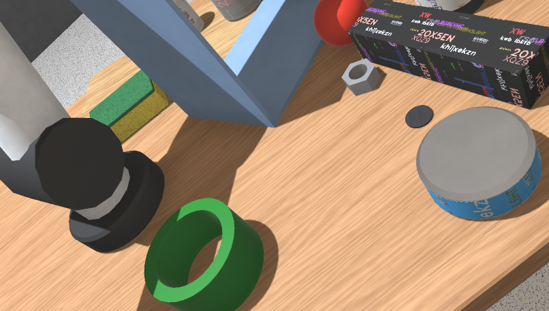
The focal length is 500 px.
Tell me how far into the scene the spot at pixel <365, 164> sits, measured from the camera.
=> 458 mm
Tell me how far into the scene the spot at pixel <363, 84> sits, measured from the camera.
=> 503 mm
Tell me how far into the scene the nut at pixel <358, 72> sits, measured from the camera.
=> 525 mm
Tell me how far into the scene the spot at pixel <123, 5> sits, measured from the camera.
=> 481 mm
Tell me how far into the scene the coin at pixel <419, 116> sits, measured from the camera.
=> 454 mm
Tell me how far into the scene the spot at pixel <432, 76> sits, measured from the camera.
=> 466 mm
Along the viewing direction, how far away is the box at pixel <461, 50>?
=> 415 mm
